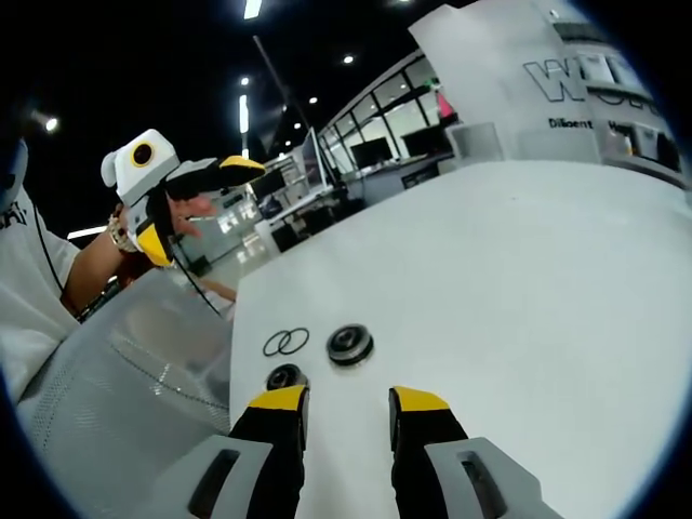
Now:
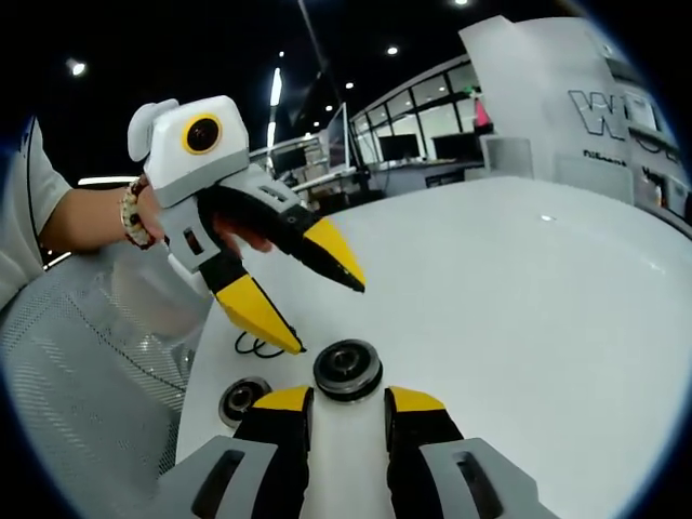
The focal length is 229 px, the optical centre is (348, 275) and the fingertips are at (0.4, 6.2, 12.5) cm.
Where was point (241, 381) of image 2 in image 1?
[276, 368]
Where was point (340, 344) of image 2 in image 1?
[341, 327]
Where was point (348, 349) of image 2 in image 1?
[348, 329]
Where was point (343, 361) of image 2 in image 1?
[345, 337]
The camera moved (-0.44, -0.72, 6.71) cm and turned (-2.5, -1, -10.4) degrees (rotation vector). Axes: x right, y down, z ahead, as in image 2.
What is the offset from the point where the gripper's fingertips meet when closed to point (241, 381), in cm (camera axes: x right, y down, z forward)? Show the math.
Same point in image 1: (276, 368)
Lens distortion: too large to triangulate
Depth: about 13.1 cm
Right of the camera: about -7.3 cm
Down from the camera: about 7.1 cm
From the fingertips = (right, down, depth) - fingertips = (-7.3, 7.1, 13.1) - (0.4, 6.2, 12.5) = (-7.7, 0.9, 0.6) cm
Is that point where the fingertips would close? no
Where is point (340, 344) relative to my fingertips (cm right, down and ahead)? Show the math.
Same point in image 1: (341, 327)
Lens distortion: small
Corrected for the turn = (341, 327) rotated by (2.5, 1, 10.4) degrees = (337, 315)
Parallax in y = 315 - 344 = -29 px
Pixels from centre = 315 - 275 = 40 px
Depth = (focal length * move down - pixels from centre * move ahead) / parallax = (229 * (-0.72) - 40 * 6.71) / (-29) = (-164.88 - 268.4) / (-29) = -433.28 / (-29) = 14.9 cm
Right of the camera = (x - centre x) * depth / focal length = (340 - 348) * 14.9 / 229 = -0.5 cm
Down from the camera = (y - centre y) * depth / focal length = (344 - 275) * 14.9 / 229 = 4.5 cm
From the fingertips = (right, down, depth) - fingertips = (-0.5, 4.5, 14.9) - (0.4, 6.2, 12.5) = (-0.9, -1.7, 2.4) cm
Is that point where the fingertips would close? no
